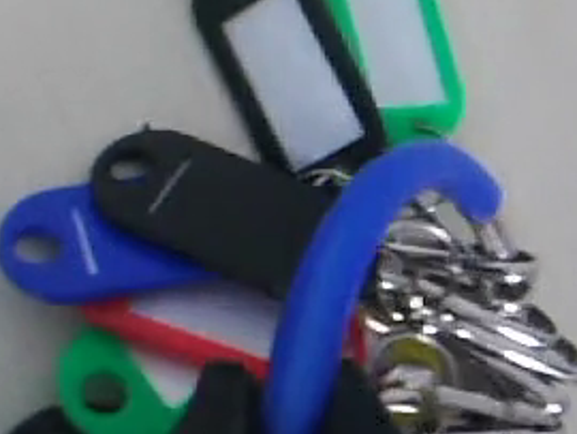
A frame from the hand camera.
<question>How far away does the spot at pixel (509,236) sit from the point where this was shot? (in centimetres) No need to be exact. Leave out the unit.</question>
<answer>19</answer>
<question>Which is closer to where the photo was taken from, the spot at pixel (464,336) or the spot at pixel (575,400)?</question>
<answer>spot at pixel (464,336)</answer>
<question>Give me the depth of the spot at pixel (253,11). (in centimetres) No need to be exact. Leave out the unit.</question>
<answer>18</answer>
